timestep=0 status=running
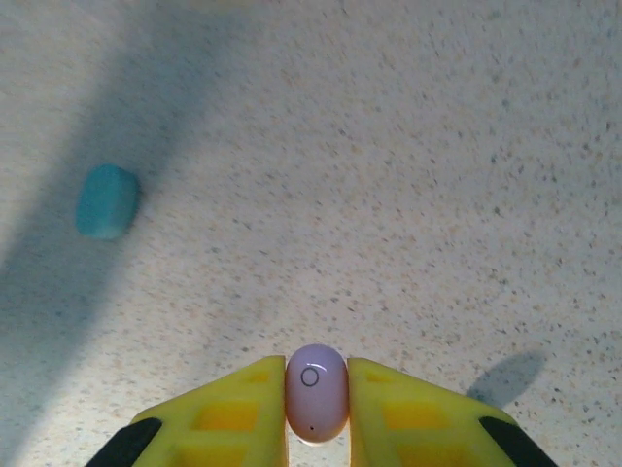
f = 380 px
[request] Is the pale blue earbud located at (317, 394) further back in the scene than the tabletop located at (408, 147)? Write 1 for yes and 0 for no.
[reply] 0
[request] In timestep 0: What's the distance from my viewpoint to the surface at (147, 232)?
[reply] 11.9 inches
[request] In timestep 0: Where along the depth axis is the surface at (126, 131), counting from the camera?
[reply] 12.9 inches
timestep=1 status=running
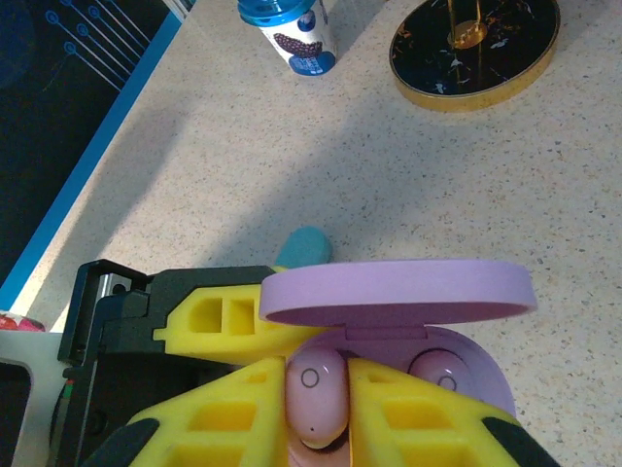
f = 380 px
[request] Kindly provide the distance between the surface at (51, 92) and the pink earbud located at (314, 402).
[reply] 27.5 inches
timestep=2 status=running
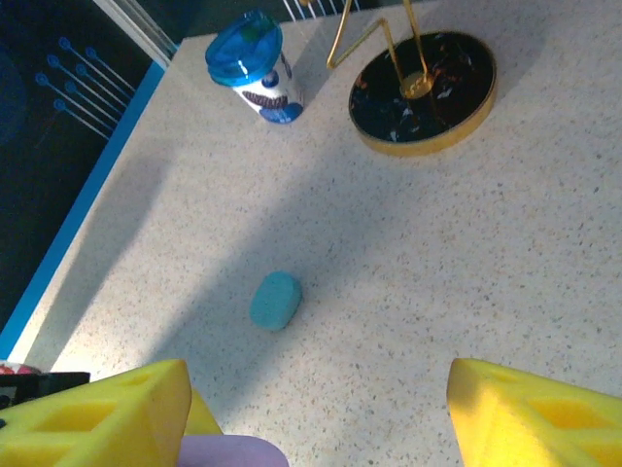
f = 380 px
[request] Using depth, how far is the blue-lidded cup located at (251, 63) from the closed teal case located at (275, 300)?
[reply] 10.1 inches
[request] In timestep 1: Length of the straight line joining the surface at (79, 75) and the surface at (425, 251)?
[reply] 24.4 inches
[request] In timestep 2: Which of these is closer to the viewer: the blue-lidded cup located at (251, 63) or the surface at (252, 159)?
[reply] The blue-lidded cup located at (251, 63)
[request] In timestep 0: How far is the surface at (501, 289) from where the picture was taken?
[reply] 8.4 inches
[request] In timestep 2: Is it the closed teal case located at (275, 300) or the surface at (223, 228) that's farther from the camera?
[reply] The surface at (223, 228)
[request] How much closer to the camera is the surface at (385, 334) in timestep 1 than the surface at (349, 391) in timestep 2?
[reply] 9.1 inches
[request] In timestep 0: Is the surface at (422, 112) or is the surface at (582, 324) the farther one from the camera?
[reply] The surface at (422, 112)
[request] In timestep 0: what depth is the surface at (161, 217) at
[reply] 11.8 inches
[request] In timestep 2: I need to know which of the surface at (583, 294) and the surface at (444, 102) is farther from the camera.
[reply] The surface at (444, 102)
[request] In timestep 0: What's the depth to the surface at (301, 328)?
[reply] 9.7 inches
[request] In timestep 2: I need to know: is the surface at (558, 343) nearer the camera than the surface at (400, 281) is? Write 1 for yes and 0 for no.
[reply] 1
